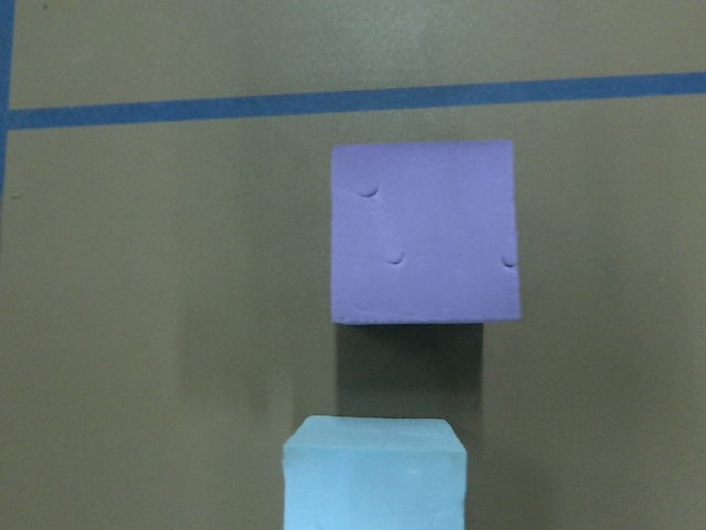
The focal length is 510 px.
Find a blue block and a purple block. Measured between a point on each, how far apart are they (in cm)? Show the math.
Blue block: at (359, 474), depth ≈ 16.0 cm
Purple block: at (425, 236), depth ≈ 16.7 cm
Offset in the image plane ≈ 7.8 cm
Depth offset = 16.7 - 16.0 = 0.7 cm
Total distance = sqrt(offset in the image plane^2 + depth offset^2) = sqrt(7.8^2 + 0.7^2) = 7.8 cm
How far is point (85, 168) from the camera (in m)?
0.241
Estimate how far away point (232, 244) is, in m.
0.232
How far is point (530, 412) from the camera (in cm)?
21.6
